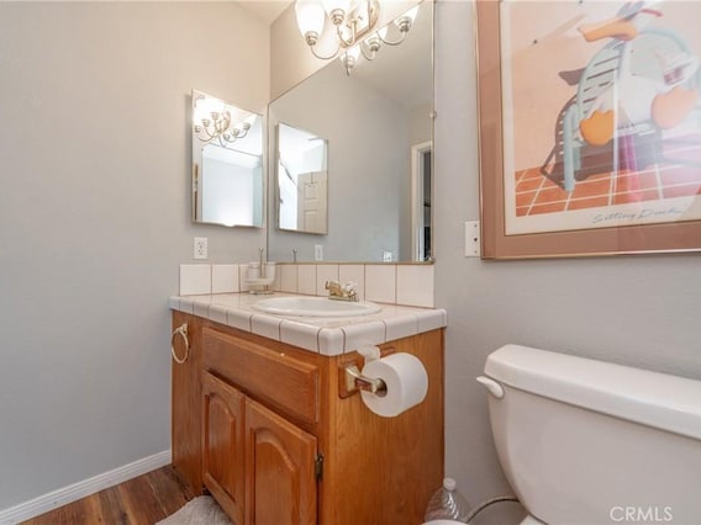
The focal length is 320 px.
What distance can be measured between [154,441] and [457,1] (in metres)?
2.11

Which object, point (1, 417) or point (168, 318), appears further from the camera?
point (168, 318)

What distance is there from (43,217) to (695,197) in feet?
6.19

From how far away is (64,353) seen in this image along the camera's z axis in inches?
47.2

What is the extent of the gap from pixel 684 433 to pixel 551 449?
216mm

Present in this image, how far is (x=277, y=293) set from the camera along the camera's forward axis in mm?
1622

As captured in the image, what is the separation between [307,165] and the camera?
162 cm

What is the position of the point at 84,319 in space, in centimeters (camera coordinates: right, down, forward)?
(-107, 23, 124)

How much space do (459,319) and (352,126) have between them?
0.95 metres

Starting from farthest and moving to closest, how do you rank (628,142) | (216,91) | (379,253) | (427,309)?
(216,91)
(379,253)
(427,309)
(628,142)

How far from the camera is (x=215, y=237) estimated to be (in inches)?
63.7

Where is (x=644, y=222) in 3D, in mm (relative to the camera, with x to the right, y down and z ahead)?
(639, -88, 725)

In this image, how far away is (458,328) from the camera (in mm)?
1029

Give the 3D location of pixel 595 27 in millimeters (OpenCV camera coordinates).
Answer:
(571, -550, 775)

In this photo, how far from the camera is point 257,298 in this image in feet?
4.66

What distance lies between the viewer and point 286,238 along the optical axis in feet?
5.67

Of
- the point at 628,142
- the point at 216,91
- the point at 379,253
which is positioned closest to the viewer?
the point at 628,142

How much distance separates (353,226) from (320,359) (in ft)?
2.49

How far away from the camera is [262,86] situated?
1820 millimetres

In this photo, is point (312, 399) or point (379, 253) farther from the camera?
point (379, 253)

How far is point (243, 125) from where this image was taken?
1699 millimetres

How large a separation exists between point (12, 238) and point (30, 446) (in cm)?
76

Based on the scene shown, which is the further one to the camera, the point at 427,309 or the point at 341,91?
the point at 341,91
